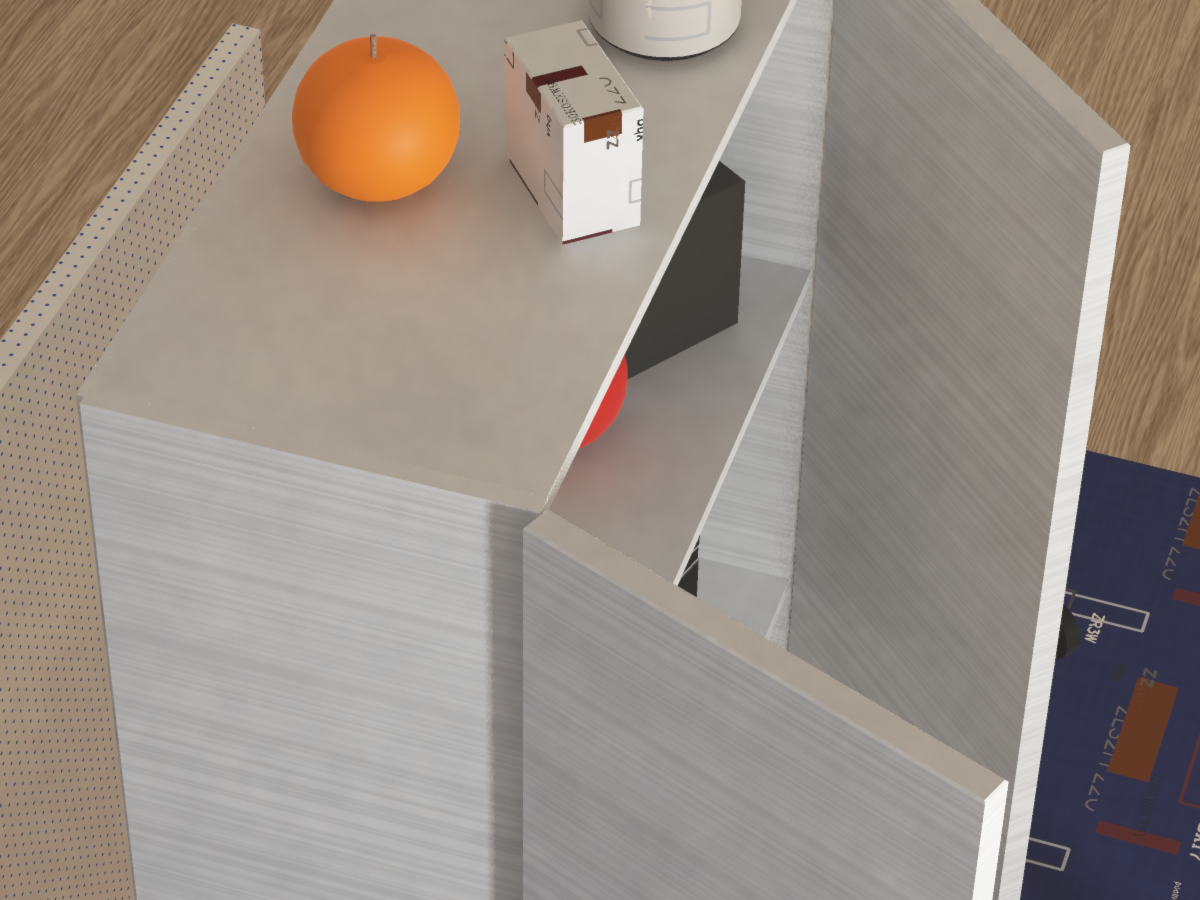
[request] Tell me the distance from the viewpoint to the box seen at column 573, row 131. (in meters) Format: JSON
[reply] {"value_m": 1.39}
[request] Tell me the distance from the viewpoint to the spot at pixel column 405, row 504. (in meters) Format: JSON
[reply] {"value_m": 1.33}
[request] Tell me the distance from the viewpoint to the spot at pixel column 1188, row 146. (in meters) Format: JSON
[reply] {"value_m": 3.83}
